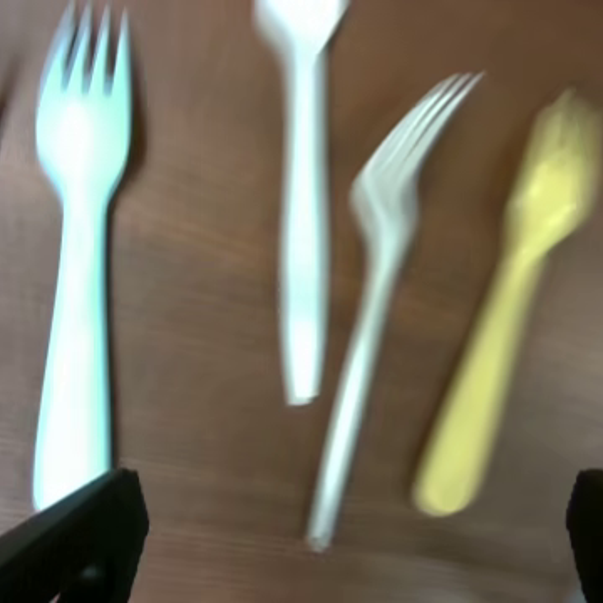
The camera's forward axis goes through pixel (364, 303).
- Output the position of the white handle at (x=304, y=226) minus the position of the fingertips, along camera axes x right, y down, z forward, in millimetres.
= (-19, -59, 88)
